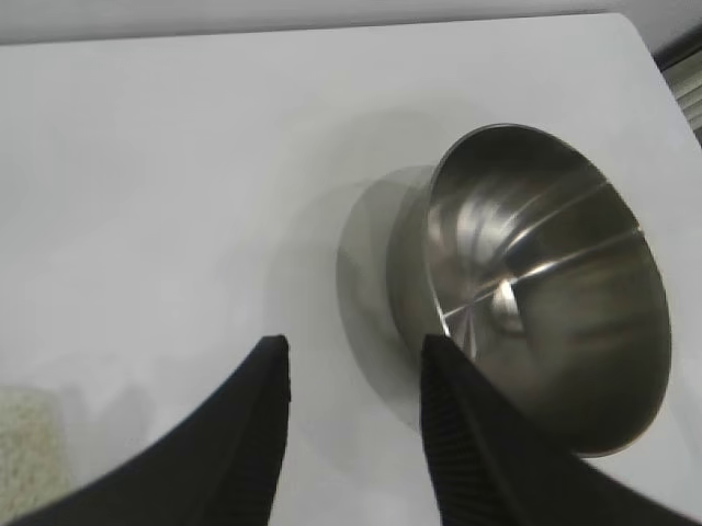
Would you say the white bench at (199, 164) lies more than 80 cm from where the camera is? No
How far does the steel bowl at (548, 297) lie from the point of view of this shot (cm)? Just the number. 38.0
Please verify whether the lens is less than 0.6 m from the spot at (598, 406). Yes
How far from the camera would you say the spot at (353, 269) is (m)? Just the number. 0.371
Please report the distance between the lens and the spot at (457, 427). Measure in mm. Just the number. 93
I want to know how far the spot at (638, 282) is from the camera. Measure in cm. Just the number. 35.5
